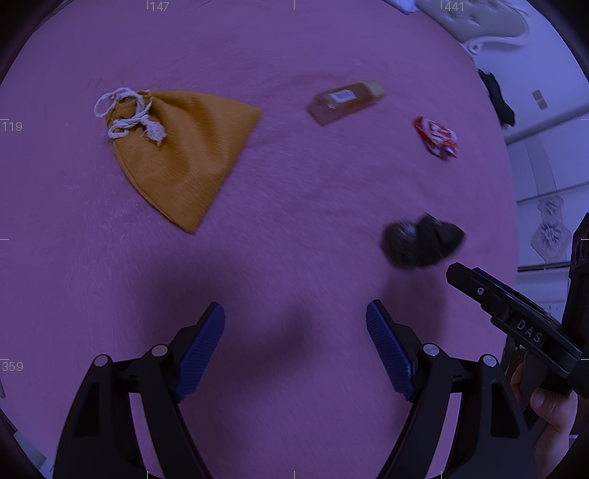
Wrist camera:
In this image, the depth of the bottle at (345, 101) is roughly 18.9 cm.
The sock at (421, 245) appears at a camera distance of 18.6 cm.
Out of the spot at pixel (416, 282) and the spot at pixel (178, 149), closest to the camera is the spot at pixel (178, 149).
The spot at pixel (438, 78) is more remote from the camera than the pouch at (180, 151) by 21.3 cm.
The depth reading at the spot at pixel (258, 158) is 17.7 cm.
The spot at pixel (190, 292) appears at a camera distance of 14.8 cm.
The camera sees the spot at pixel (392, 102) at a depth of 25.1 cm.
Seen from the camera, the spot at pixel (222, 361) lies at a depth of 14.9 cm.
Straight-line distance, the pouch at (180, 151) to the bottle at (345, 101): 16.2 cm.
